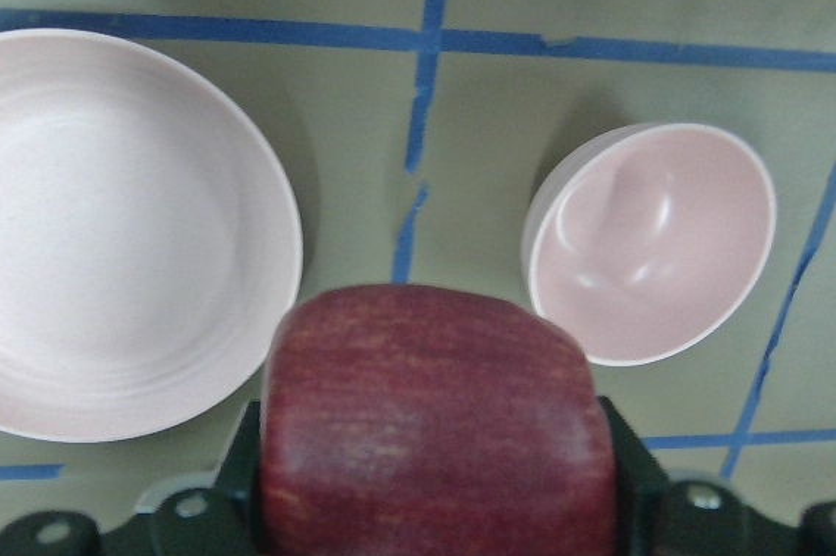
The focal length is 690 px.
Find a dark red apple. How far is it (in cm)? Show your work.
Position in the image: (439, 458)
Opposite edges: (262, 452), (611, 452)
Size in pixels = 611 - 262 = 349 px
Actual size ~ 6.1 cm
Depth = focal length * actual size / size in pixels = 690 * 6.1 / 349 = 12.1 cm
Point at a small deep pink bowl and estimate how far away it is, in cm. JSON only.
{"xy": [648, 236], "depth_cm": 37.1}
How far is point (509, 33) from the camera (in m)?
0.319
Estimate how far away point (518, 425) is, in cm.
12.0
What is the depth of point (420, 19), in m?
0.310
